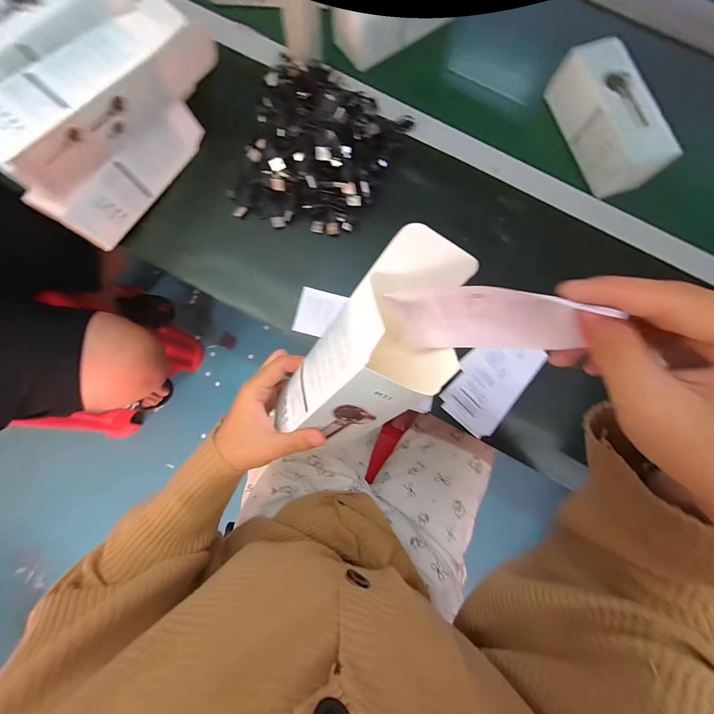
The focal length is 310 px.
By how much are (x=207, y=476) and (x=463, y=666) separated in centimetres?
24.7

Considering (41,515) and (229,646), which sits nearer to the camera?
(229,646)

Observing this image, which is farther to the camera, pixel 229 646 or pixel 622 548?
pixel 622 548

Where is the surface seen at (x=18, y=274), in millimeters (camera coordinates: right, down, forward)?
(-625, -153, 578)

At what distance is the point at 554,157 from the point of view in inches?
16.08

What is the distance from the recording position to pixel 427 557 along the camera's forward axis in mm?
432

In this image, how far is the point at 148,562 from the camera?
0.910 feet

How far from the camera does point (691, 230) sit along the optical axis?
789 mm

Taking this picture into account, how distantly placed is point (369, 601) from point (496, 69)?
0.641 metres

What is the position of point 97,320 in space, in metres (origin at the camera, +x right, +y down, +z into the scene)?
(-0.436, -0.061, 0.526)

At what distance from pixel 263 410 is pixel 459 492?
1.129 ft

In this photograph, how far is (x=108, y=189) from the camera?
0.339 m

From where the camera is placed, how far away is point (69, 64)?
0.283 m

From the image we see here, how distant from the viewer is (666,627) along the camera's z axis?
0.214 meters

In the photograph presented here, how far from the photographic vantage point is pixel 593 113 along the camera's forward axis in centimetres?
37.3

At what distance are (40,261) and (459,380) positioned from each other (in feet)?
2.639

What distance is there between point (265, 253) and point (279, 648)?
0.373 meters

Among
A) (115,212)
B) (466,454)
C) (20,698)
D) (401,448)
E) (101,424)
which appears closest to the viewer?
(20,698)

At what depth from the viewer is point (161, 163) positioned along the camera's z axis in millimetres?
377

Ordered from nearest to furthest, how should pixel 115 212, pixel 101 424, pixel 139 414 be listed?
pixel 115 212 < pixel 101 424 < pixel 139 414

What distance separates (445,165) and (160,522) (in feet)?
1.643

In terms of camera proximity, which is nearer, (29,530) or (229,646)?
(229,646)

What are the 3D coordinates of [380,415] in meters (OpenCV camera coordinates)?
(0.018, 0.046, 0.247)
